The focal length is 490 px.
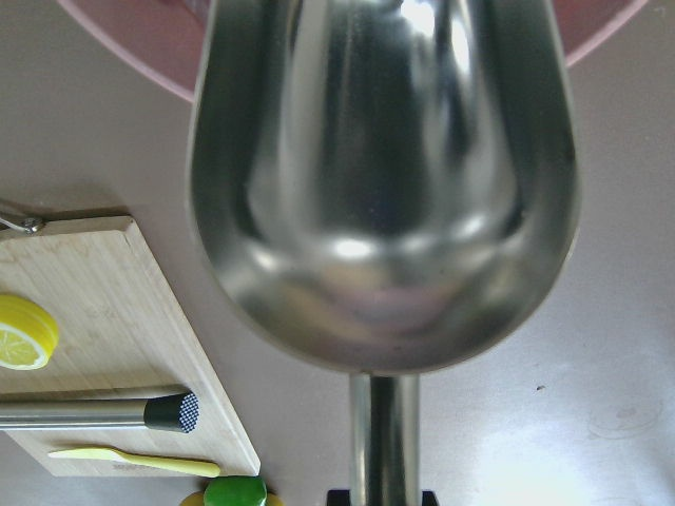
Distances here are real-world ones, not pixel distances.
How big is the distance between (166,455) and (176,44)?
444mm

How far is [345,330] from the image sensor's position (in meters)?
0.12

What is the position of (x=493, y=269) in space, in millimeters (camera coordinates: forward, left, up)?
(121, -38, -4)

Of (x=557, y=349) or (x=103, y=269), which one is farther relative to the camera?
(x=557, y=349)

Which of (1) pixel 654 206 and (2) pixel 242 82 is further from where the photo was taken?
(1) pixel 654 206

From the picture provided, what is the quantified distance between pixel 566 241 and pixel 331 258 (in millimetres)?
63

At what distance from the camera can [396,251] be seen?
0.12 metres

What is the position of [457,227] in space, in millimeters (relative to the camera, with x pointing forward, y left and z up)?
(117, -28, 6)

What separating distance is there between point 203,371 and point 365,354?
31.7cm

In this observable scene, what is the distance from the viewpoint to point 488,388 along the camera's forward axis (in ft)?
1.34

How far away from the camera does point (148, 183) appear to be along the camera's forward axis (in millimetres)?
296

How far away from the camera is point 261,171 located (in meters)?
0.12

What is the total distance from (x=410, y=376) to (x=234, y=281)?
4.9 cm

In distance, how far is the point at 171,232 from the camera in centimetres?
31.9

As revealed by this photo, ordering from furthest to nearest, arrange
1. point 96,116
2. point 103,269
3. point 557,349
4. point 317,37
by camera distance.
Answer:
point 557,349 → point 103,269 → point 96,116 → point 317,37

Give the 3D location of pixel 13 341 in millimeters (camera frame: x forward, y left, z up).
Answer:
(345, 231, -64)

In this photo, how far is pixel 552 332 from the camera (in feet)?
1.18

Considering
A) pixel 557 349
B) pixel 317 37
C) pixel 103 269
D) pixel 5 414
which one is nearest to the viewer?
pixel 317 37

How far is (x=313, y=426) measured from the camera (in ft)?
1.53

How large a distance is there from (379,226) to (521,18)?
0.06 m

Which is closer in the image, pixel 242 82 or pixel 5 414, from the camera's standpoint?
pixel 242 82

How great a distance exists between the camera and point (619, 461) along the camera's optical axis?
0.47 meters

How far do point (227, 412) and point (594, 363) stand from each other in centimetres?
31.0
